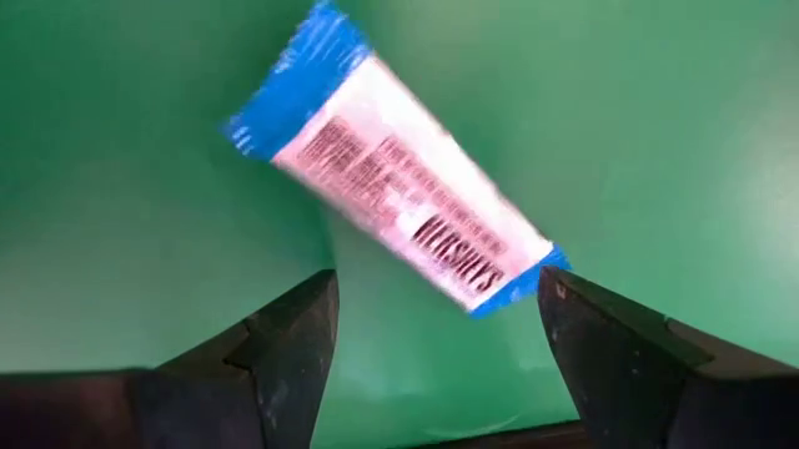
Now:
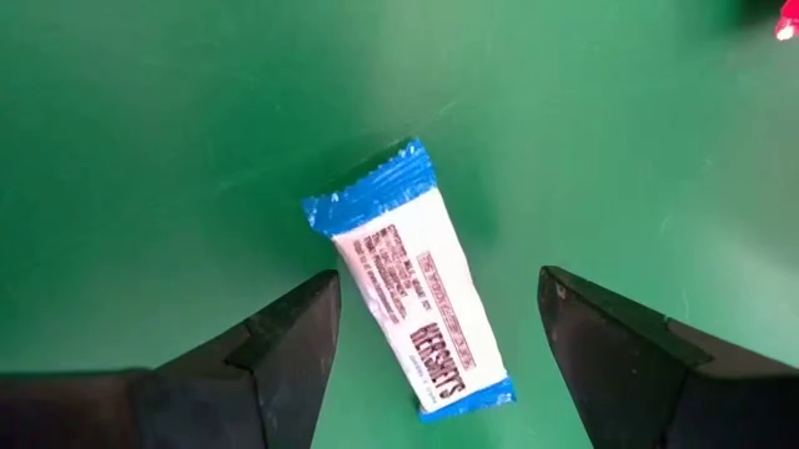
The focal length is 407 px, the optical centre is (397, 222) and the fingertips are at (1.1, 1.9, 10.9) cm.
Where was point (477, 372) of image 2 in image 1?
[512, 253]
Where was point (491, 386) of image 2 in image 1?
[536, 263]
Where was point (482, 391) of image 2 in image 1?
[527, 270]
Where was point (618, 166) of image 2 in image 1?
out of view
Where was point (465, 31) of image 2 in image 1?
out of view
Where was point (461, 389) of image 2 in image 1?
[500, 277]
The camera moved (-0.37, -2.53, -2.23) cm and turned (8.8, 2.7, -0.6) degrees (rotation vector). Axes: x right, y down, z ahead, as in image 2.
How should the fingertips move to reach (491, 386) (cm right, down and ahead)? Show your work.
Match in image 1: (536, 263)
Lens distortion: small
Corrected for the turn = (536, 263) rotated by (-8.8, -2.7, 0.6) degrees = (518, 328)
Disparity in y = 328 - 386 = -58 px
Pixels from centre = 328 - 222 = 106 px
Depth = (focal length · move down - pixels from centre · move ahead) / disparity = (407 · (-2.53) - 106 · (-2.23)) / (-58) = (-1029.71 - (-236.38)) / (-58) = -793.33 / (-58) = 13.7 cm
Right of the camera = (x - centre x) · depth / focal length = (491 - 397) · 13.7 / 407 = 3.2 cm
Down from the camera = (y - centre y) · depth / focal length = (386 - 222) · 13.7 / 407 = 5.5 cm
Offset = (right, down, depth) - fingertips = (3.2, 5.5, 13.7) - (1.1, 1.9, 10.9) = (2.1, 3.6, 2.8) cm
If I closed now, would that point be between the fingertips? no
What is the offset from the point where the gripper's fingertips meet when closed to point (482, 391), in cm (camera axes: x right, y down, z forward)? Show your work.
Match in image 1: (527, 270)
Lens distortion: small
Corrected for the turn = (527, 270) rotated by (-8.8, -2.7, 0.6) degrees = (509, 335)
Disparity in y = 335 - 391 = -56 px
Pixels from centre = 335 - 222 = 113 px
Depth = (focal length · move down - pixels from centre · move ahead) / disparity = (407 · (-2.53) - 113 · (-2.23)) / (-56) = (-1029.71 - (-251.99)) / (-56) = -777.72 / (-56) = 13.9 cm
Right of the camera = (x - centre x) · depth / focal length = (482 - 397) · 13.9 / 407 = 2.9 cm
Down from the camera = (y - centre y) · depth / focal length = (391 - 222) · 13.9 / 407 = 5.8 cm
Offset = (right, down, depth) - fingertips = (2.9, 5.8, 13.9) - (1.1, 1.9, 10.9) = (1.8, 3.9, 3.0) cm
If I closed now, would that point be between the fingertips? no
